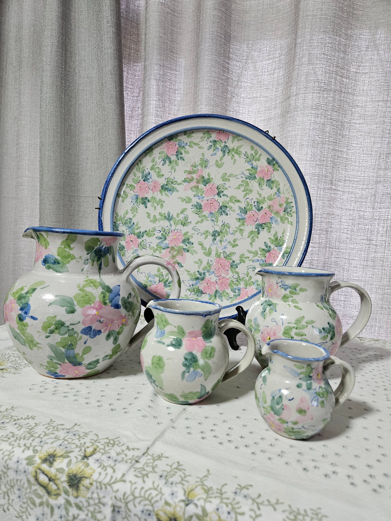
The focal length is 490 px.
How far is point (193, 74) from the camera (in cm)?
109.9
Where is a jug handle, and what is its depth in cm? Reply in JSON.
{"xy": [362, 311], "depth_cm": 69.0}
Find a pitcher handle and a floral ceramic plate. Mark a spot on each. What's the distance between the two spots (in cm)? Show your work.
Pitcher handle: pixel (248, 350), depth ≈ 59.4 cm
Floral ceramic plate: pixel (208, 208), depth ≈ 79.5 cm
Difference in the image plane ≈ 19.9 cm
Depth difference = 79.5 - 59.4 = 20.1 cm
Distance = √(difference in the image plane² + depth difference²) = √(19.9² + 20.1²) = 28.3 cm
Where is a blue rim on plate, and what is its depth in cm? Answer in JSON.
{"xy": [223, 131], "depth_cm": 77.8}
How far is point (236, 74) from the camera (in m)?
1.075
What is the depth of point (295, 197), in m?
0.742
